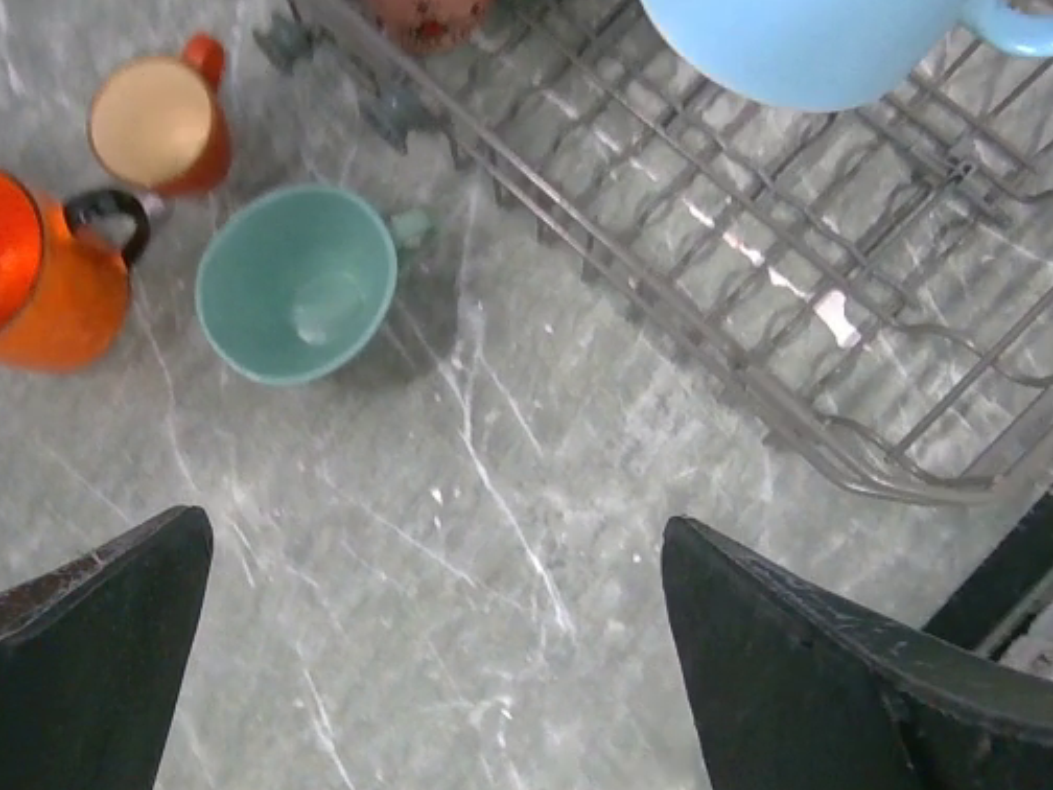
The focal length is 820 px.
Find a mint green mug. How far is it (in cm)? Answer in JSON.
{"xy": [297, 276], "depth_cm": 41.8}
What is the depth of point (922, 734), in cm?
7.1
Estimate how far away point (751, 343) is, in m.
0.398
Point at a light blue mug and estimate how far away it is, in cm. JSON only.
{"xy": [799, 15], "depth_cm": 18.3}
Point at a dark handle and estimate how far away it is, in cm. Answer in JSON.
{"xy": [105, 203], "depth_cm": 37.3}
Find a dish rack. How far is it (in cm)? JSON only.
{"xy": [882, 272], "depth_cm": 38.6}
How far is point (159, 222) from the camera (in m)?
0.443
